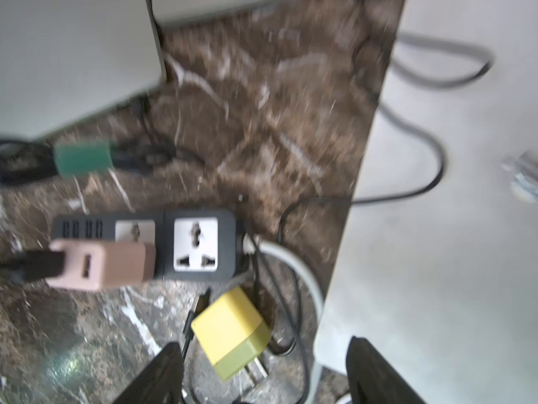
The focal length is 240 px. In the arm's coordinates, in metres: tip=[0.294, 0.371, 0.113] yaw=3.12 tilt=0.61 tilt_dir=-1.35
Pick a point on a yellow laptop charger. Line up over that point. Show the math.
Yellow laptop charger: pixel (232, 332)
Where the gripper would land: (287, 301)
Offset right in the picture ≈ -0.036 m
Offset up in the picture ≈ -0.015 m
Picture right, in the arm's axes = (cos(yaw), sin(yaw)) = (cos(3.12), sin(3.12)) = (-1.000, 0.022)
Picture up, in the arm's axes = (-sin(yaw), cos(yaw)) = (-0.022, -1.000)
Move = offset right * picture right + offset up * picture up = -0.036 * (-1.000, 0.022) + (-0.015) * (-0.022, -1.000) = (0.036, 0.014) m
Goal = tip + move = (0.294, 0.371) + (0.036, 0.014) = (0.330, 0.385) m
Length of the move = sqrt(0.036^2 + 0.014^2) = 0.039 m
Lined up already (within 0.02 m)? 0.039 >= 0.02, so no
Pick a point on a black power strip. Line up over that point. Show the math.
Black power strip: pixel (199, 243)
Where the gripper would land: (287, 301)
Offset right in the picture ≈ -0.061 m
Offset up in the picture ≈ 0.041 m
Picture right, in the arm's axes = (cos(yaw), sin(yaw)) = (cos(3.12), sin(3.12)) = (-1.000, 0.022)
Picture up, in the arm's axes = (-sin(yaw), cos(yaw)) = (-0.022, -1.000)
Move = offset right * picture right + offset up * picture up = -0.061 * (-1.000, 0.022) + 0.041 * (-0.022, -1.000) = (0.060, -0.042) m
Goal = tip + move = (0.294, 0.371) + (0.060, -0.042) = (0.354, 0.329) m
Length of the move = sqrt(0.060^2 + (-0.042)^2) = 0.073 m
Lined up already (within 0.02 m)? 0.073 >= 0.02, so no
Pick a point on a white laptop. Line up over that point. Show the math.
White laptop: pixel (483, 243)
Where the gripper would land: (287, 301)
Offset right in the picture ≈ 0.128 m
Offset up in the picture ≈ 0.043 m
Picture right, in the arm's axes = (cos(yaw), sin(yaw)) = (cos(3.12), sin(3.12)) = (-1.000, 0.022)
Picture up, in the arm's axes = (-sin(yaw), cos(yaw)) = (-0.022, -1.000)
Move = offset right * picture right + offset up * picture up = 0.128 * (-1.000, 0.022) + 0.043 * (-0.022, -1.000) = (-0.129, -0.040) m
Goal = tip + move = (0.294, 0.371) + (-0.129, -0.040) = (0.165, 0.331) m
Length of the move = sqrt((-0.129)^2 + (-0.040)^2) = 0.135 m
Lined up already (within 0.02 m)? 0.135 >= 0.02, so no
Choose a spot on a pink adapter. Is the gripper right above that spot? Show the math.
Pink adapter: pixel (102, 265)
Where the gripper would land: (287, 301)
Offset right in the picture ≈ -0.097 m
Offset up in the picture ≈ 0.029 m
Picture right, in the arm's axes = (cos(yaw), sin(yaw)) = (cos(3.12), sin(3.12)) = (-1.000, 0.022)
Picture up, in the arm's axes = (-sin(yaw), cos(yaw)) = (-0.022, -1.000)
Move = offset right * picture right + offset up * picture up = -0.097 * (-1.000, 0.022) + 0.029 * (-0.022, -1.000) = (0.096, -0.031) m
Goal = tip + move = (0.294, 0.371) + (0.096, -0.031) = (0.390, 0.340) m
Length of the move = sqrt(0.096^2 + (-0.031)^2) = 0.101 m
Lined up (within 0.02 m)? 0.101 >= 0.02, so no
